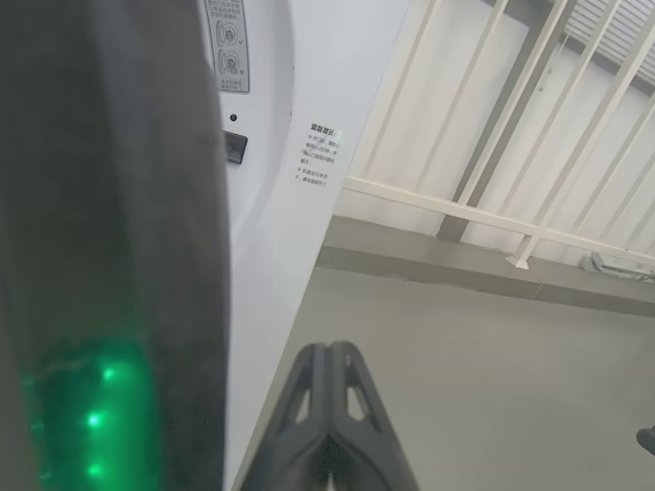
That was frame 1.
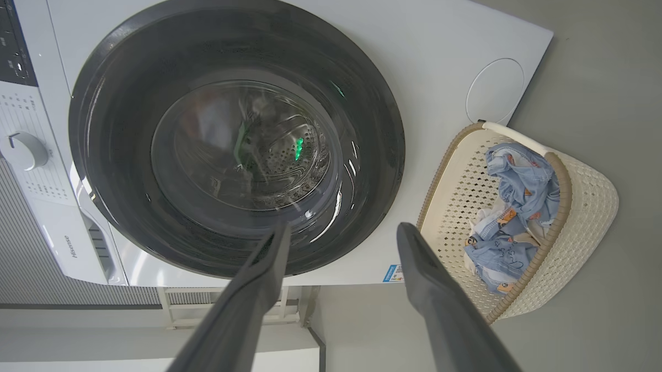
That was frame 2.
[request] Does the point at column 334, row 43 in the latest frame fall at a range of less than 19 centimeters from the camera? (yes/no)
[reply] No.
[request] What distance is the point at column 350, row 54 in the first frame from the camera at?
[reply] Around 34.8 centimeters.
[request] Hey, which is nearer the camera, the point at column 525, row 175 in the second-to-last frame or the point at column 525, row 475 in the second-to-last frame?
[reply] The closer one is the point at column 525, row 475 in the second-to-last frame.
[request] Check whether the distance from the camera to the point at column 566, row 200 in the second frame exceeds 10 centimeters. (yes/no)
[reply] Yes.
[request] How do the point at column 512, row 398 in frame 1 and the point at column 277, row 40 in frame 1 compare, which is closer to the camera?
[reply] The nearer one is the point at column 277, row 40 in frame 1.
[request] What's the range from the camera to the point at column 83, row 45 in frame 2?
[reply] About 31.3 centimeters.
